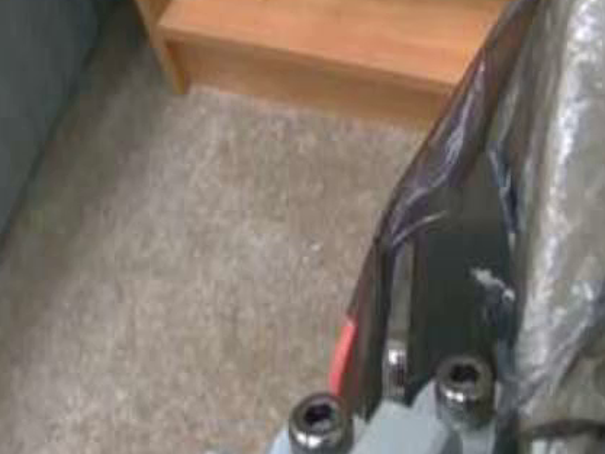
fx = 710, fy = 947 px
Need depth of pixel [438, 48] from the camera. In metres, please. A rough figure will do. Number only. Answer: 0.57
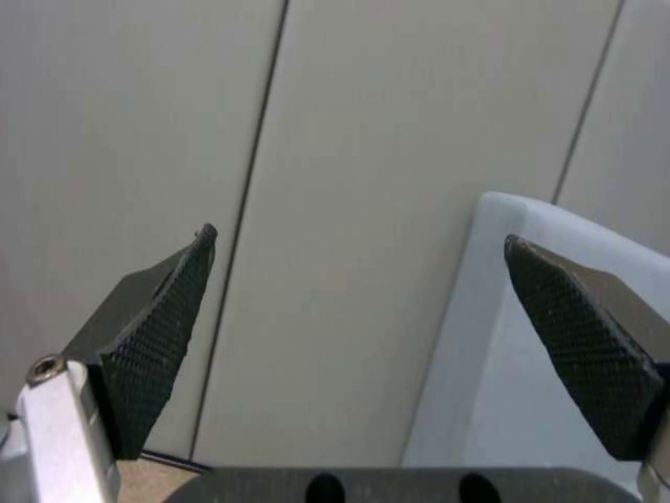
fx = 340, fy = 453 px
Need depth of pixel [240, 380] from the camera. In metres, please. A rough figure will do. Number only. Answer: 0.62
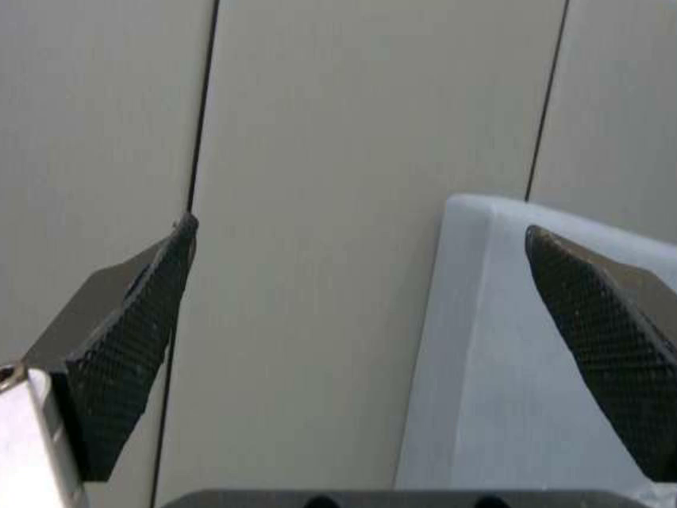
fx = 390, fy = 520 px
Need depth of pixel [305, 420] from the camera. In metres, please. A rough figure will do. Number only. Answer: 0.64
